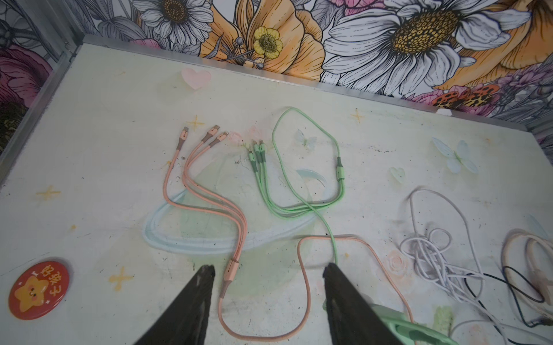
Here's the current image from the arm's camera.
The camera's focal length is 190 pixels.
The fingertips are 18.1 centimetres off the table.
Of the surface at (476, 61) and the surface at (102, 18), the surface at (102, 18) is lower.
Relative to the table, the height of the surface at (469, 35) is 14.2 centimetres.
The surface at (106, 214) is 0.0 centimetres above the table.
